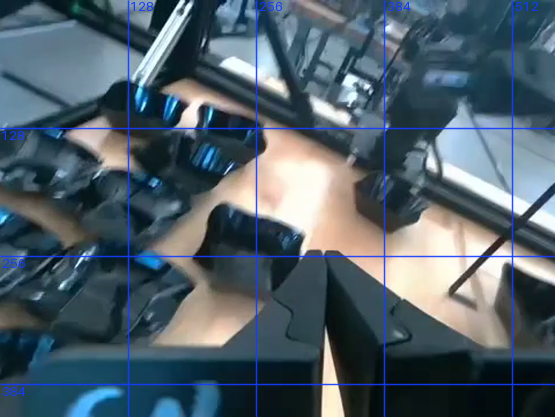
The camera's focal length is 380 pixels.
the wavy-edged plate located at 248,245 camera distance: 31.4 cm
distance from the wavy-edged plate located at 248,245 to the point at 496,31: 33.0 cm
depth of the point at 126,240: 27.4 cm
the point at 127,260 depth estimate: 24.0 cm
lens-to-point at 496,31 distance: 38.1 cm
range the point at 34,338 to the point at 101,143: 21.5 cm
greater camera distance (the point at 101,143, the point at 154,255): the point at 101,143
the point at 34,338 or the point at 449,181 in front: the point at 34,338
